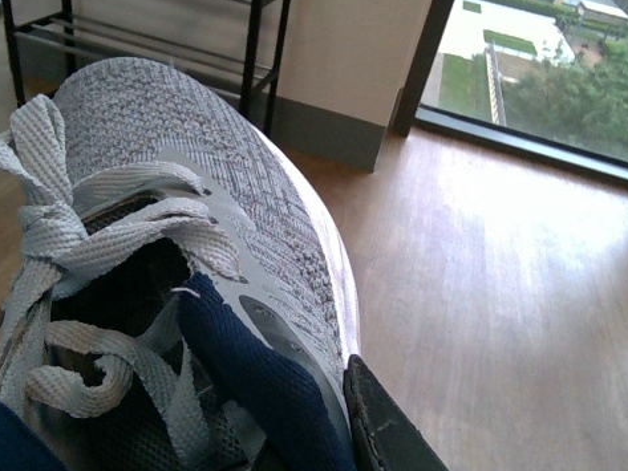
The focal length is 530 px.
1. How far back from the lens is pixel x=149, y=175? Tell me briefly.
The distance between the lens and pixel x=149, y=175 is 124 millimeters.
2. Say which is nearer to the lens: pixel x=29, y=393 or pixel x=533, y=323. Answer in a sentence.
Of pixel x=29, y=393 and pixel x=533, y=323, nearest the camera position is pixel x=29, y=393.
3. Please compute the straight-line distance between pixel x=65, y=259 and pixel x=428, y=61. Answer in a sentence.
The actual distance between pixel x=65, y=259 and pixel x=428, y=61 is close to 1409 millimeters.
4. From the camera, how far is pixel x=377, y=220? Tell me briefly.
The camera sees pixel x=377, y=220 at a depth of 1112 millimeters.
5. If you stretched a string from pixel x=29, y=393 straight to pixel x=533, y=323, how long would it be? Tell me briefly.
The distance from pixel x=29, y=393 to pixel x=533, y=323 is 962 millimeters.
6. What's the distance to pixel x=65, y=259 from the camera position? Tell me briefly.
The range from the camera to pixel x=65, y=259 is 104 millimeters.
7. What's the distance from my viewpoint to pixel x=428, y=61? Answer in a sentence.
From the viewpoint of this photo, pixel x=428, y=61 is 1392 millimeters away.
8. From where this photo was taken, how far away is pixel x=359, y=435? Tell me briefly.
The photo places pixel x=359, y=435 at a depth of 75 millimeters.
